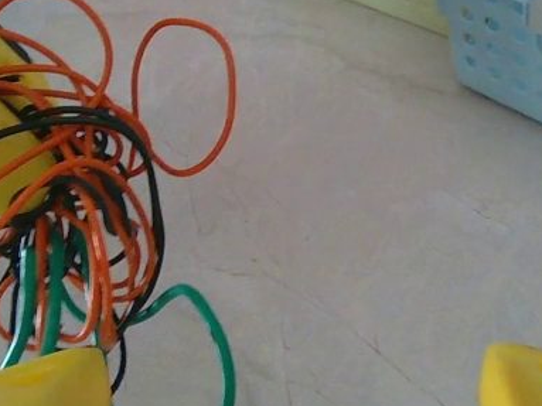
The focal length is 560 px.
**Question:** How much distance lies between pixel 54,377 and pixel 381,190, point to point?
[1] 11.5 centimetres [2] 41.4 centimetres [3] 6.0 centimetres [4] 21.8 centimetres
**Answer:** 4

**Question:** Which is further into the scene, pixel 296,98 or pixel 381,190?
[1] pixel 381,190 [2] pixel 296,98
**Answer:** 2

**Question:** What is the depth value of pixel 210,367?
[1] 16.2 centimetres [2] 25.0 centimetres
**Answer:** 2

